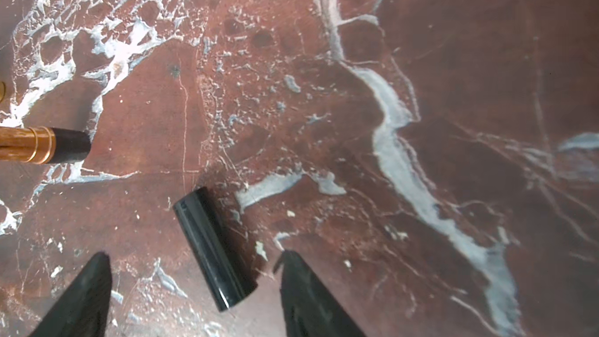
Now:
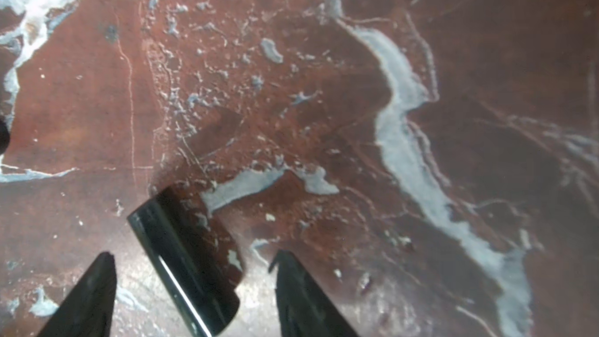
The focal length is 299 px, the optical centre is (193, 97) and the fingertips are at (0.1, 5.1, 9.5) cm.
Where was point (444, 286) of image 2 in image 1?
[438, 277]
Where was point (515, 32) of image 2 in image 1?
[474, 70]
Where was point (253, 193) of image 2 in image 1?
[277, 193]
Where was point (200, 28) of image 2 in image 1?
[239, 67]
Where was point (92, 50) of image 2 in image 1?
[160, 82]
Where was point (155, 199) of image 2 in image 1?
[199, 193]
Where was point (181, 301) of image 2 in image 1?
[214, 286]
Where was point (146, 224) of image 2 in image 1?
[189, 218]
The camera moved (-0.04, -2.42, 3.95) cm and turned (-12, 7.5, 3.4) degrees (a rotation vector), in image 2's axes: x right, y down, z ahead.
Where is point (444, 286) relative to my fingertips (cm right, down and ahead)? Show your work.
Match in image 1: (438, 277)
Lens distortion: small
With the camera's turn undone = (438, 277) rotated by (12, -7.5, -3.4) degrees = (368, 178)
Shift in y = 178 - 286 = -108 px
Pixels from centre = 178 - 97 = 81 px
Depth = (focal length * move down - pixels from centre * move ahead) / shift = (299 * (-2.42) - 81 * 3.95) / (-108) = (-723.58 - 319.95) / (-108) = -1043.53 / (-108) = 9.7 cm
Right of the camera ≈ 8.2 cm
Down from the camera ≈ 5.7 cm
Offset = (right, down, depth) - fingertips = (8.2, 5.7, 9.7) - (0.1, 5.1, 9.5) = (8.1, 0.6, 0.2) cm
Is that point where the fingertips would close? no
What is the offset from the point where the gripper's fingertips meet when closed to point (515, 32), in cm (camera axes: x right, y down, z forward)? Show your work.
Match in image 1: (474, 70)
Lens distortion: small
With the camera's turn undone = (474, 70) rotated by (12, -7.5, -3.4) degrees = (415, -4)
Shift in x = 415 - 515 = -100 px
Pixels from centre = 415 - 193 = 222 px
Depth = (focal length * move right - pixels from centre * move ahead) / shift = (299 * (-0.04) - 222 * 3.95) / (-100) = (-11.96 - 876.9) / (-100) = -888.86 / (-100) = 8.9 cm
Right of the camera = (x - centre x) * depth / focal length = (515 - 193) * 8.9 / 299 = 9.6 cm
Down from the camera = (y - centre y) * depth / focal length = (32 - 97) * 8.9 / 299 = -1.9 cm
Offset = (right, down, depth) - fingertips = (9.6, -1.9, 8.9) - (0.1, 5.1, 9.5) = (9.5, -7.0, -0.6) cm
Is that point where the fingertips would close? no
